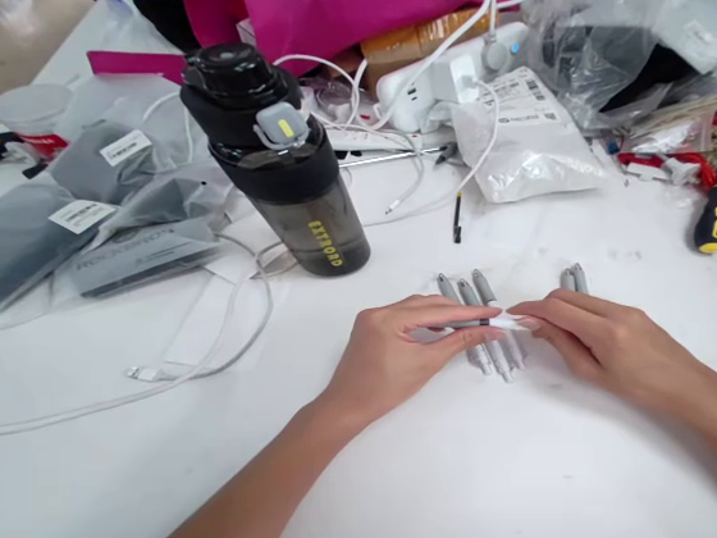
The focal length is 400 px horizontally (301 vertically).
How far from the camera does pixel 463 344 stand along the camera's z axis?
287mm

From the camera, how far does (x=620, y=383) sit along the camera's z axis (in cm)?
23.2

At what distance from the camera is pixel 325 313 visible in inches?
16.24

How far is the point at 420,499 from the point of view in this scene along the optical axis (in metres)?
0.269

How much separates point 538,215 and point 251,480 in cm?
43.1

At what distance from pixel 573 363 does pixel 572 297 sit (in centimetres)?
6.4

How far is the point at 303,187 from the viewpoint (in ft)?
1.144

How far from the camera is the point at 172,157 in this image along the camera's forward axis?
52.5 cm

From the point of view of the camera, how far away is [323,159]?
333mm

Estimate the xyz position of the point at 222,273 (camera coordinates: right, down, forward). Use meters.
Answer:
(-0.135, 0.012, 0.468)

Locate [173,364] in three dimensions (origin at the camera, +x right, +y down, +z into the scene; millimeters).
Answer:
(-166, 119, 399)

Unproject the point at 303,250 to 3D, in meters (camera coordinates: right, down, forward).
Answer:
(-0.048, -0.019, 0.419)

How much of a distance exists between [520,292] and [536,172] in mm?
173

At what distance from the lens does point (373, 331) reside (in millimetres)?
271

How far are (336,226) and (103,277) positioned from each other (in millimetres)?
245

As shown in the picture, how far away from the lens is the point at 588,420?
0.275 metres
